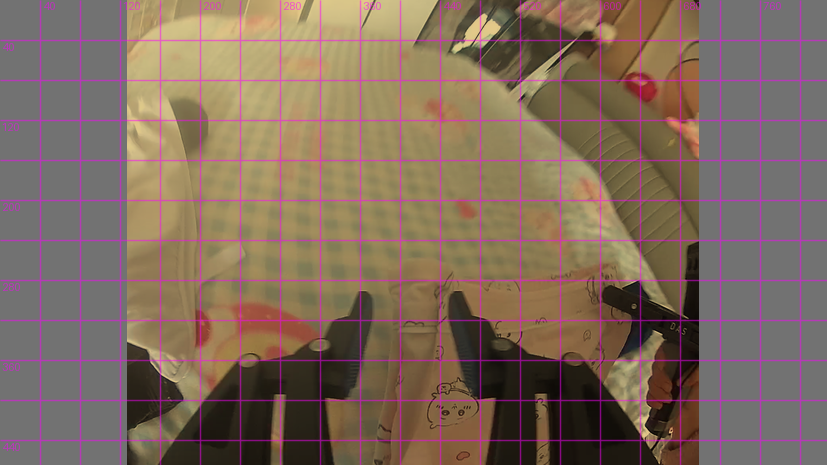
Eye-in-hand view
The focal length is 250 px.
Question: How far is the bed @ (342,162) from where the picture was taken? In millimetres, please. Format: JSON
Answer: {"result_mm": 318}

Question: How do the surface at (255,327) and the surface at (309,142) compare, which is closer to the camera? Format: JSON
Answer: {"result": "surface at (255,327)"}

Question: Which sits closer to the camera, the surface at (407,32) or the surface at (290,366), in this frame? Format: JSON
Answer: {"result": "surface at (290,366)"}

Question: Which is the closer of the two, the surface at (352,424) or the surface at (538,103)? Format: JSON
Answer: {"result": "surface at (352,424)"}

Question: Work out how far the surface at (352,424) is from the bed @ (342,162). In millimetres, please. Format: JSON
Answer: {"result_mm": 305}

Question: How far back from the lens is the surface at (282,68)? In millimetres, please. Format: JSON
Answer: {"result_mm": 392}

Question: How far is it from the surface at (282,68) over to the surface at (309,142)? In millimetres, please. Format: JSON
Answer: {"result_mm": 283}

